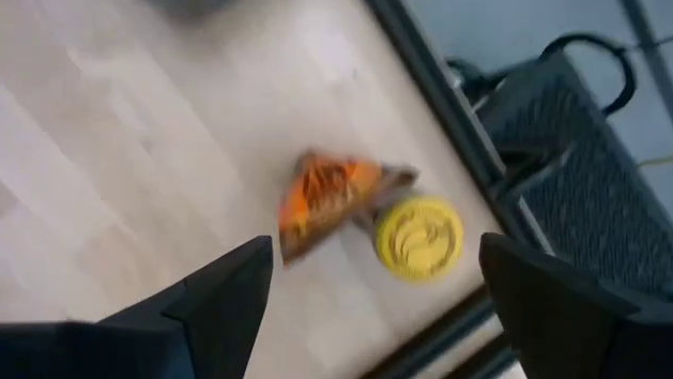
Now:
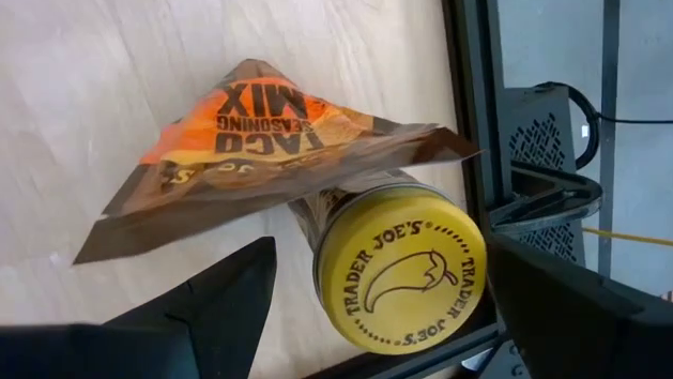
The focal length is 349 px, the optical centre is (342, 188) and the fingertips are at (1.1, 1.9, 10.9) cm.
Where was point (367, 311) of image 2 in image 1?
[406, 265]
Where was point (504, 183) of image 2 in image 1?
[497, 164]
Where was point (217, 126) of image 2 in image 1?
[306, 200]
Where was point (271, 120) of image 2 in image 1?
[331, 189]
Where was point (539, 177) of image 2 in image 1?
[521, 152]
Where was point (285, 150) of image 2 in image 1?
[343, 204]
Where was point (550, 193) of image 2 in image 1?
[530, 161]
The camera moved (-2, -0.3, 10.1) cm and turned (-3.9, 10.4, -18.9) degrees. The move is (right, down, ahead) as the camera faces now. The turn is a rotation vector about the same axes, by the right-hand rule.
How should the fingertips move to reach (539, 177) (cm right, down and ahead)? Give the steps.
Match in image 1: (521, 152)
Lens distortion: small
Without the rotation = (521, 152) rotated by (3.9, -10.4, 18.9) degrees = (454, 178)
Parallax in x = 454 - 539 = -85 px
Pixels from centre = 454 - 342 = 112 px
Depth = (focal length * move right - pixels from centre * move ahead) / parallax = (349 * (-2) - 112 * 10.1) / (-85) = (-698 - 1131.2) / (-85) = -1829.2 / (-85) = 21.5 cm
Right of the camera ~ 12.3 cm
Down from the camera ~ -0.7 cm
From the fingertips = (right, down, depth) - fingertips = (12.3, -0.7, 21.5) - (1.1, 1.9, 10.9) = (11.2, -2.6, 10.6) cm
Is that point where the fingertips would close? no
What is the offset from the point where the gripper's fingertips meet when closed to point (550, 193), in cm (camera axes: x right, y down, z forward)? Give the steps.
Match in image 1: (530, 161)
Lens distortion: small
Without the rotation = (530, 161) rotated by (3.9, -10.4, 18.9) degrees = (458, 188)
Parallax in x = 458 - 550 = -92 px
Pixels from centre = 458 - 342 = 116 px
Depth = (focal length * move right - pixels from centre * move ahead) / parallax = (349 * (-2) - 116 * 10.1) / (-92) = (-698 - 1171.6) / (-92) = -1869.6 / (-92) = 20.3 cm
Right of the camera = (x - centre x) * depth / focal length = (550 - 342) * 20.3 / 349 = 12.1 cm
Down from the camera = (y - centre y) * depth / focal length = (193 - 188) * 20.3 / 349 = 0.3 cm
From the fingertips = (right, down, depth) - fingertips = (12.1, 0.3, 20.3) - (1.1, 1.9, 10.9) = (11.0, -1.6, 9.4) cm
Is that point where the fingertips would close? no
